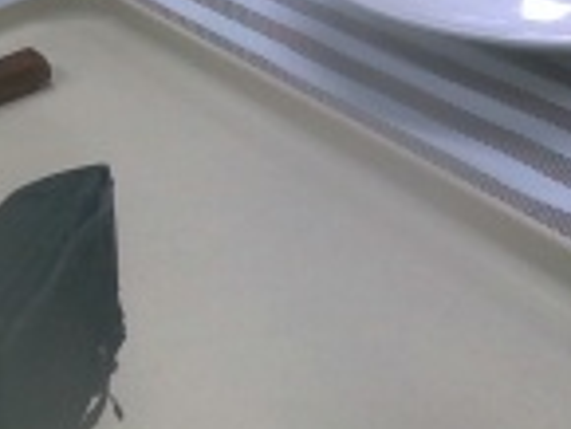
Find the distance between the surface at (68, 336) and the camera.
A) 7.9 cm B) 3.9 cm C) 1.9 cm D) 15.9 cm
A
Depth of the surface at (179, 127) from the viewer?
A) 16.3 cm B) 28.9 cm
B
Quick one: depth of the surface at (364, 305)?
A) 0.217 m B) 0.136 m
A
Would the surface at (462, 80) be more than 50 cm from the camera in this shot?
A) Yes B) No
B
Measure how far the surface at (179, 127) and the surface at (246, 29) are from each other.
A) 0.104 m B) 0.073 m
B
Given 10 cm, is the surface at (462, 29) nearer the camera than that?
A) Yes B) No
B
